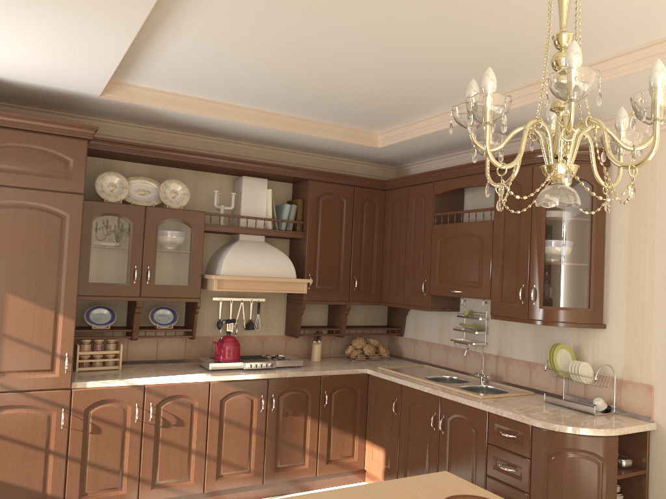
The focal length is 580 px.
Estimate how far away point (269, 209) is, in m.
4.382
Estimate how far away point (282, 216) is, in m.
4.421
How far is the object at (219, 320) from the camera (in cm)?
430.3
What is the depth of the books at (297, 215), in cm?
451.8
